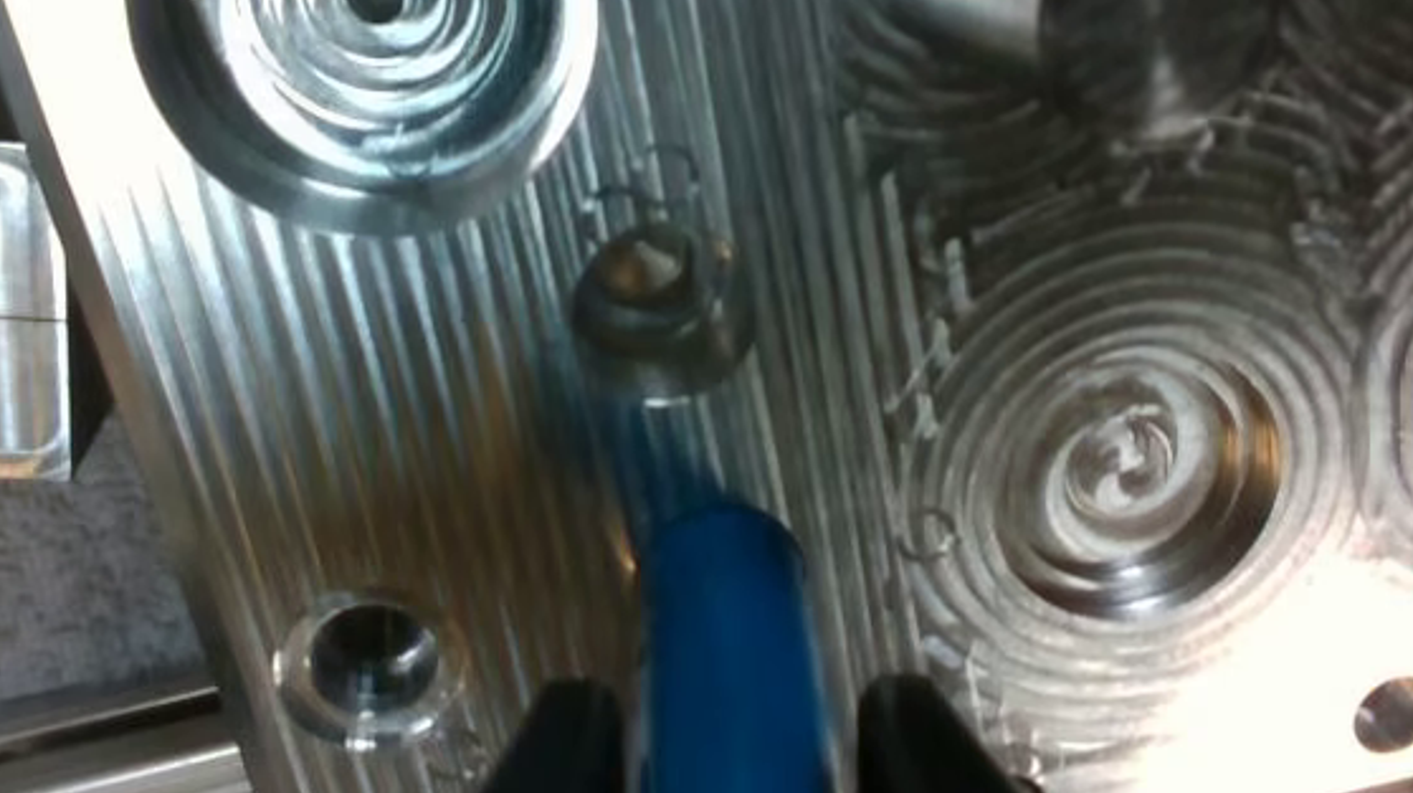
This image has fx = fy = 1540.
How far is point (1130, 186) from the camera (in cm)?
15.2
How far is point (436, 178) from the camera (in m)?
0.14
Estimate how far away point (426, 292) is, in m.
0.15
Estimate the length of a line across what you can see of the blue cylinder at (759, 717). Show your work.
Physical span ≈ 1.3 cm
Opposite edges: (650, 721), (822, 716)
Apparent span = √((822 − 650)² + (721 − 716)²) = 172 px
